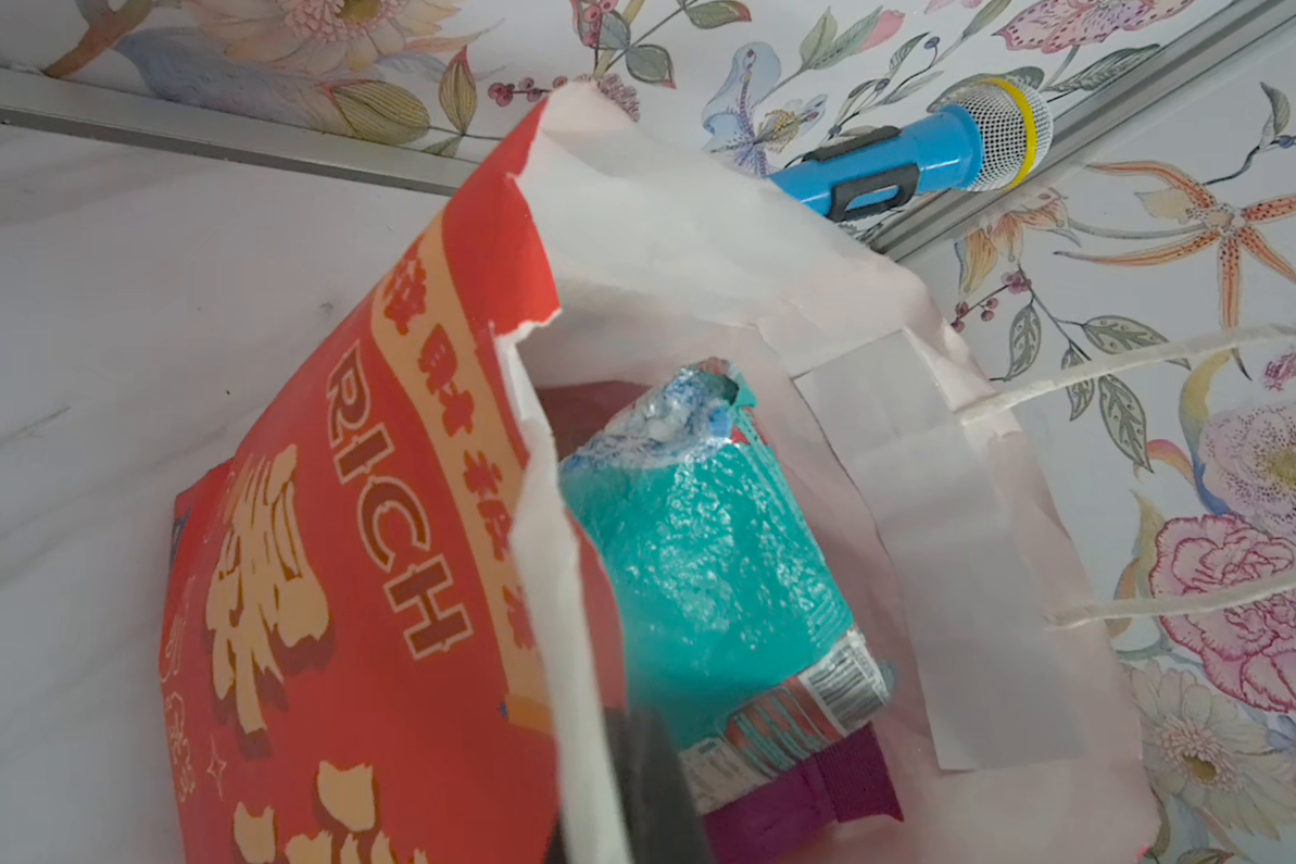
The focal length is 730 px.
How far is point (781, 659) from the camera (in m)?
0.18
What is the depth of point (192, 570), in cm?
23.1
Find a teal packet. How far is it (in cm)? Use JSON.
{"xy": [757, 671], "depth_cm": 17.8}
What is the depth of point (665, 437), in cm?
17.6
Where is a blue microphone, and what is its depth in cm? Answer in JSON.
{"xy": [981, 141], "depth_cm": 35.2}
